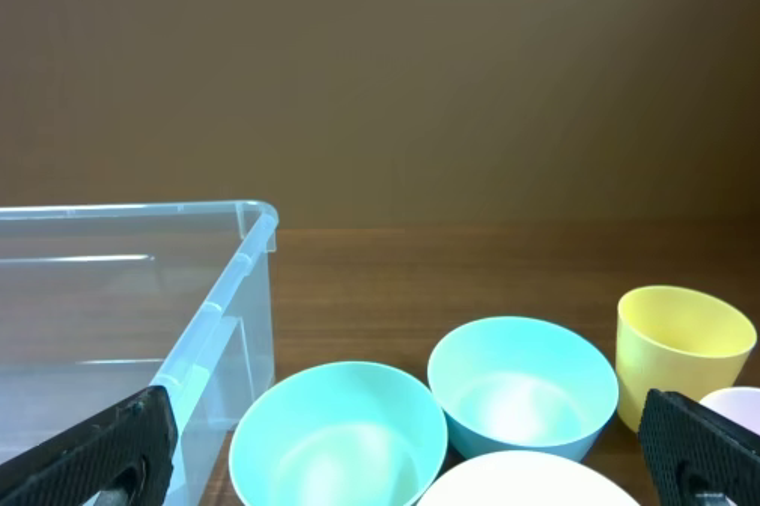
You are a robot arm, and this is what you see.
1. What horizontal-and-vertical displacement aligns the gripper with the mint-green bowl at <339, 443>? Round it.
2 in left, 7 in down
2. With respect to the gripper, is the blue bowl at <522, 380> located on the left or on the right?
right
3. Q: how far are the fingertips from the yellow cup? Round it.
12 in
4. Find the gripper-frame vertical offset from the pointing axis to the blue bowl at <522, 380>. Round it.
7 in down
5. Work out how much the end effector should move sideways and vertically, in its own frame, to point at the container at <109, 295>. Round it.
9 in left, 5 in down
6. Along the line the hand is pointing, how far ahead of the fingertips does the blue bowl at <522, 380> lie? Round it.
9 in
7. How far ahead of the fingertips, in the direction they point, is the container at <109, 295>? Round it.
9 in
